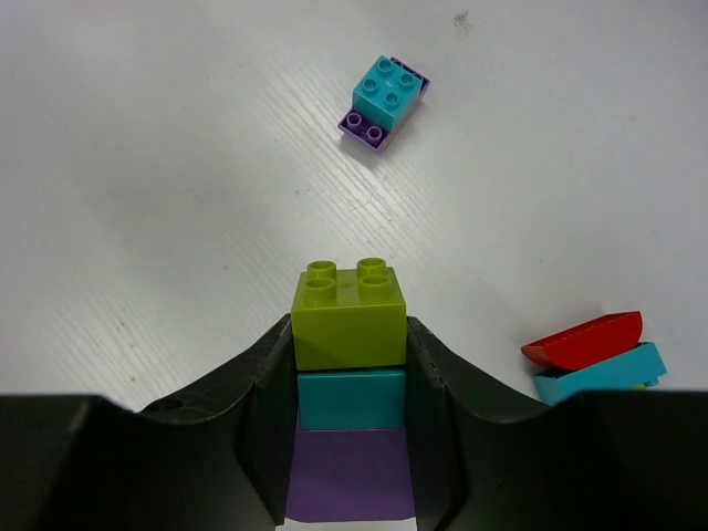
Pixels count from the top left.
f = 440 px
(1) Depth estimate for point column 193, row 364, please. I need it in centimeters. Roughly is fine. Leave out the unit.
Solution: 27
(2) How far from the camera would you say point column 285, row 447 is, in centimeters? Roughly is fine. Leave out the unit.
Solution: 11
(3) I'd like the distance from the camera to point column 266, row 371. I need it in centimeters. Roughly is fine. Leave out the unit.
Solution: 9
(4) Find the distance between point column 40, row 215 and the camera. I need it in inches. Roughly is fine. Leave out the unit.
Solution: 11
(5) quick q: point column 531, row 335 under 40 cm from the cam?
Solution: yes
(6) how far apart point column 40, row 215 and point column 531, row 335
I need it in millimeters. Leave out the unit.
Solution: 330
